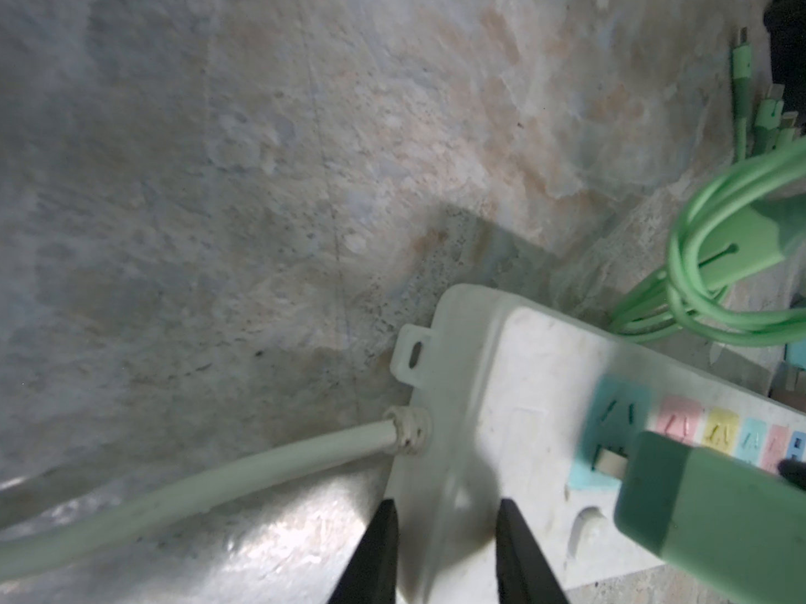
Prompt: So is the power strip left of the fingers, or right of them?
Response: right

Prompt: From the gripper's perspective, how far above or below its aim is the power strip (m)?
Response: 0.026 m up

